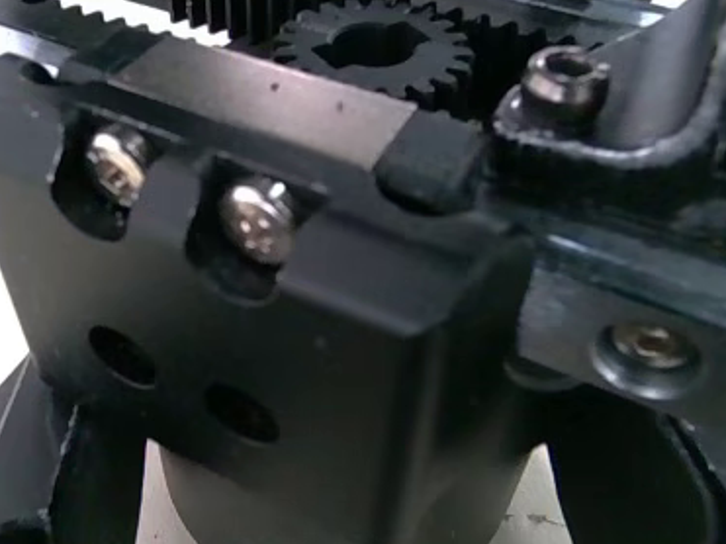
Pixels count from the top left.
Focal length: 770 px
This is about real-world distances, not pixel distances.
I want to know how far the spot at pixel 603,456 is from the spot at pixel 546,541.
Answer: 1.1 inches
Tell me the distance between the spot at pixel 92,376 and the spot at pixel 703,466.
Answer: 1.9 inches
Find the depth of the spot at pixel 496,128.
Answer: 2.1 inches
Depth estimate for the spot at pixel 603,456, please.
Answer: 3.0 inches
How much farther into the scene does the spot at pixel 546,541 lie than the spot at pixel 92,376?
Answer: 1.4 inches
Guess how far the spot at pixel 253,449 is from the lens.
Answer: 2.3 inches
